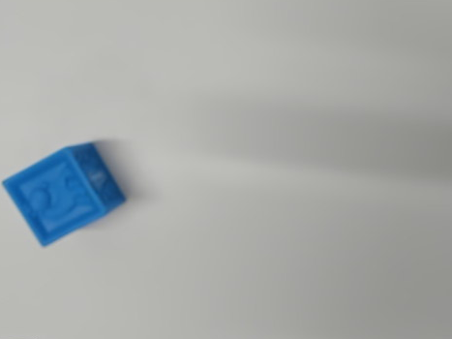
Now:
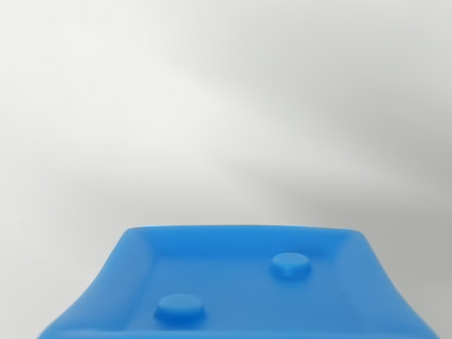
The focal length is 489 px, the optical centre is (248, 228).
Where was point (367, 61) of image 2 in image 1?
[206, 205]
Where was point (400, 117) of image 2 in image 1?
[232, 224]
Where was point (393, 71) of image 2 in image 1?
[220, 205]
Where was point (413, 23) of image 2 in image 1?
[220, 182]
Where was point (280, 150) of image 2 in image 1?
[182, 258]
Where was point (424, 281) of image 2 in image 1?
[280, 297]
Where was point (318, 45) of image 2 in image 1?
[181, 206]
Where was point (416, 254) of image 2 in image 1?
[270, 285]
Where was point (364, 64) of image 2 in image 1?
[205, 207]
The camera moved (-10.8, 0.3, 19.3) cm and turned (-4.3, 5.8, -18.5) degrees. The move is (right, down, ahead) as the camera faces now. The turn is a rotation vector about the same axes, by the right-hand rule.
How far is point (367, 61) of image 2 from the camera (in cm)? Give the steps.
In image 1: (206, 205)
Lens distortion: small
Without the rotation = (206, 205) rotated by (4.3, -5.8, 18.5) degrees = (172, 148)
Parallax in x = 172 - 367 = -195 px
Pixels from centre = 172 - 248 = -76 px
Depth = (focal length * move right - pixels from centre * move ahead) / parallax = (489 * (-10.8) - (-76) * 19.3) / (-195) = (-5281.2 - (-1466.8)) / (-195) = -3814.4 / (-195) = 19.6 cm
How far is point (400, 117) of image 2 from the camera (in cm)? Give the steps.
In image 1: (232, 224)
Lens distortion: small
Without the rotation = (232, 224) rotated by (4.3, -5.8, 18.5) degrees = (191, 175)
Parallax in x = 191 - 400 = -209 px
Pixels from centre = 191 - 248 = -57 px
Depth = (focal length * move right - pixels from centre * move ahead) / parallax = (489 * (-10.8) - (-57) * 19.3) / (-209) = (-5281.2 - (-1100.1)) / (-209) = -4181.1 / (-209) = 20.0 cm
